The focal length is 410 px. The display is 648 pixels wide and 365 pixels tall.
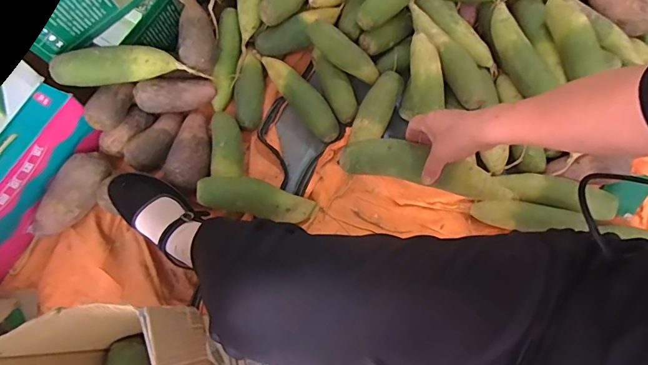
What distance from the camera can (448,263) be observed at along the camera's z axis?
1.149ft

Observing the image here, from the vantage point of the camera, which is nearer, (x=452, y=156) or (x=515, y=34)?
(x=452, y=156)

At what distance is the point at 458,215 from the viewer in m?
0.748

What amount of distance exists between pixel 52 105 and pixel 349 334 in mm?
662

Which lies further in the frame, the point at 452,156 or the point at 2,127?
the point at 2,127

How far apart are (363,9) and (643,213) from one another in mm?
621

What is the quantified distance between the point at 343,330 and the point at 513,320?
5.40 inches

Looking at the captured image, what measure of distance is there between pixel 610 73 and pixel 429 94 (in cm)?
38.5

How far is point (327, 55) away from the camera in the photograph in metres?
0.790

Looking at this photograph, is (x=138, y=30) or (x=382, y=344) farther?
(x=138, y=30)

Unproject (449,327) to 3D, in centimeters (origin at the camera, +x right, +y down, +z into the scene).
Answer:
(10.0, 11.6, 32.7)

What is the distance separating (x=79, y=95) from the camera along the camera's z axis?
28.34 inches

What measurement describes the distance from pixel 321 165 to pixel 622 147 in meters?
0.496

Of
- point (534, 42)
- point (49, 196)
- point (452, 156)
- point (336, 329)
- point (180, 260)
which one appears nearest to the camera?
point (336, 329)

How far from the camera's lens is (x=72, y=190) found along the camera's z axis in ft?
2.314

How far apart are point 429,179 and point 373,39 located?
0.373 m

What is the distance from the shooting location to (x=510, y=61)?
2.509ft

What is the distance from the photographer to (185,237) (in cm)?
63.2

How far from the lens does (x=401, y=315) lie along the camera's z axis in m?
0.324

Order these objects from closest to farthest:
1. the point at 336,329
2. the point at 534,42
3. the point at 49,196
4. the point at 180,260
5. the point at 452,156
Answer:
the point at 336,329, the point at 452,156, the point at 180,260, the point at 49,196, the point at 534,42

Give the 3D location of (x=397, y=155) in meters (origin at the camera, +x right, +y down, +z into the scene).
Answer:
(0.101, -0.036, 0.561)

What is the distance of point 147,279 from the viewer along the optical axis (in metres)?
0.709

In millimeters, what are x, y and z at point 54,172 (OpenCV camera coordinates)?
(-476, -18, 725)
